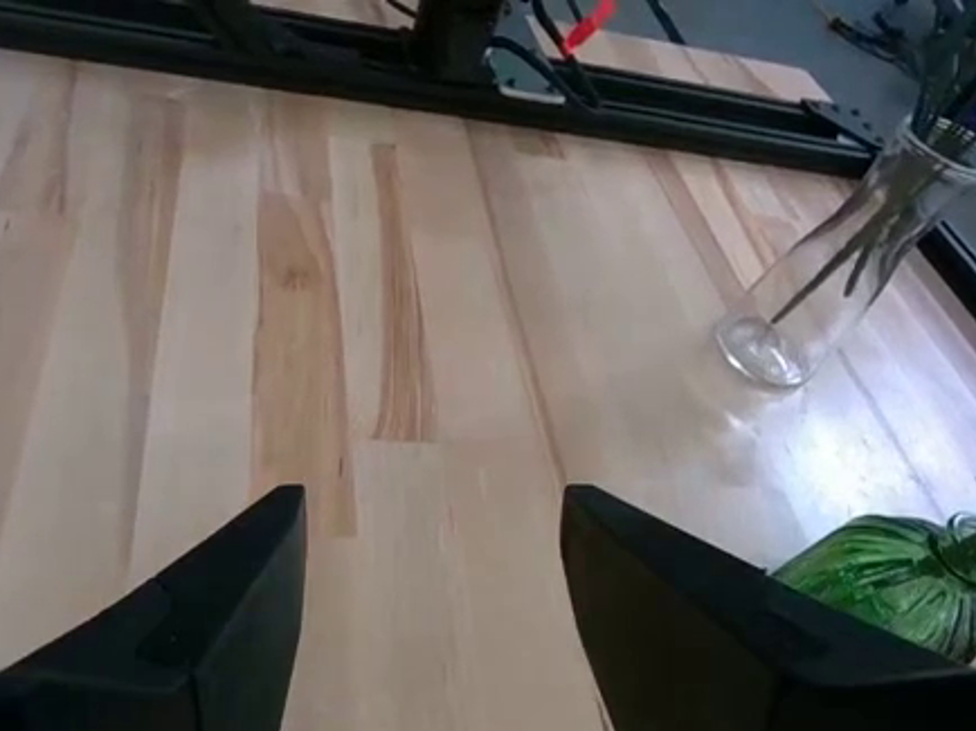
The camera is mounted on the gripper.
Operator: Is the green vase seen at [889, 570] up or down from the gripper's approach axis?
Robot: down
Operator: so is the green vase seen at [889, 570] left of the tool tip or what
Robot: No.
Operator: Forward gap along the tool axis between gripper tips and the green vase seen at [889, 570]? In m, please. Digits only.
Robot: 0.141
